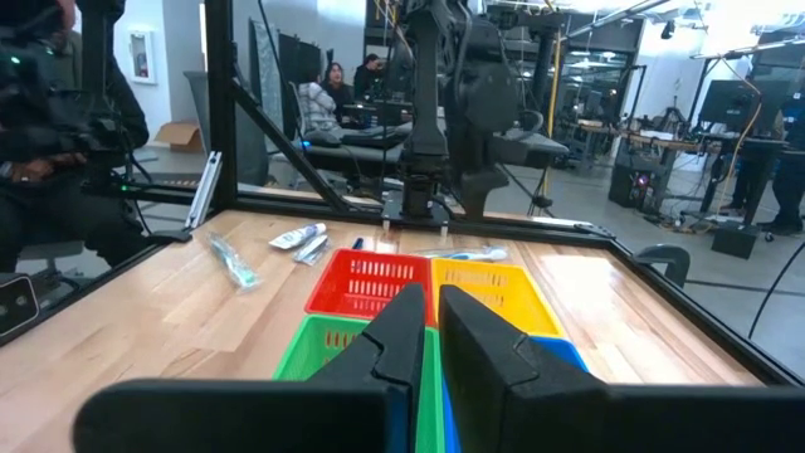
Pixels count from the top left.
Straight-line distance from the fingertips of the gripper to the yellow basket at pixel column 498, row 283: greater than 1 meter? True or false? False.
In this photo, is the gripper on the left or the right side of the red basket at pixel column 365, row 277? Right.
